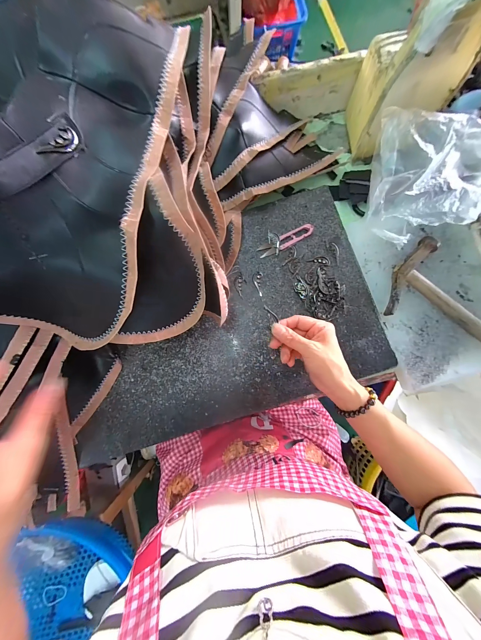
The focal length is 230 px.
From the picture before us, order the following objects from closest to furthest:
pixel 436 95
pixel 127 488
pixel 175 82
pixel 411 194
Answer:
1. pixel 175 82
2. pixel 411 194
3. pixel 436 95
4. pixel 127 488

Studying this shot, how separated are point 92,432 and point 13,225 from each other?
0.316 meters

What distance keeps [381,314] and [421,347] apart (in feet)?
0.264

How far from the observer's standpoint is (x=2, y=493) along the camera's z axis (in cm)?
19.1

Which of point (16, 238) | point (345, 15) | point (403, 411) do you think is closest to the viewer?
point (16, 238)

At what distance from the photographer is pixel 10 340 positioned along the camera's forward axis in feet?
0.967

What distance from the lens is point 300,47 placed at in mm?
1360

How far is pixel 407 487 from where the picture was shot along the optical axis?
0.948 feet

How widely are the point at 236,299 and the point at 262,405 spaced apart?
17.9 cm

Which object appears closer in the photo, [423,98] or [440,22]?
[440,22]

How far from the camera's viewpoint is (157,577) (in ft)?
0.583

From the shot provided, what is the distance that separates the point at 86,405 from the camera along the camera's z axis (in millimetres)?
365

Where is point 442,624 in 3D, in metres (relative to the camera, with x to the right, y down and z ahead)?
(0.122, 0.184, 0.136)

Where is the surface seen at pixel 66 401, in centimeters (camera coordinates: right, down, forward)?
(-26.7, 12.6, 34.9)

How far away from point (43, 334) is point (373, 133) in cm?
60.6

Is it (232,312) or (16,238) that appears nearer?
(16,238)

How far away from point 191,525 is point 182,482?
8.62 inches

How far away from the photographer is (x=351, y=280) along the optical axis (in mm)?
384

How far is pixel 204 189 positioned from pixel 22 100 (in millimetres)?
173

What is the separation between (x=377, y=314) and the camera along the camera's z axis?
1.237ft

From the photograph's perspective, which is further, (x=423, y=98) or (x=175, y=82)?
(x=423, y=98)

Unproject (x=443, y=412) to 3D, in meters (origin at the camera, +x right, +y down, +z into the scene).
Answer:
(0.580, 0.265, 0.650)

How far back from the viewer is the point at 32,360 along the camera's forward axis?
0.305 m
